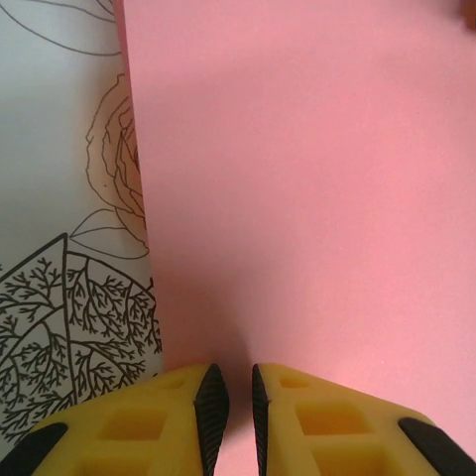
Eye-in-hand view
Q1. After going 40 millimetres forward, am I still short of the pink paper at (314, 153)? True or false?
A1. false

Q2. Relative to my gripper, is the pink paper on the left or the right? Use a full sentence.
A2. In the photo, the pink paper is found to the right of the gripper.

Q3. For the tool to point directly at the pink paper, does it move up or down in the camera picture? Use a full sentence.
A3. To line up on the pink paper, the camera view shows the gripper should go up.

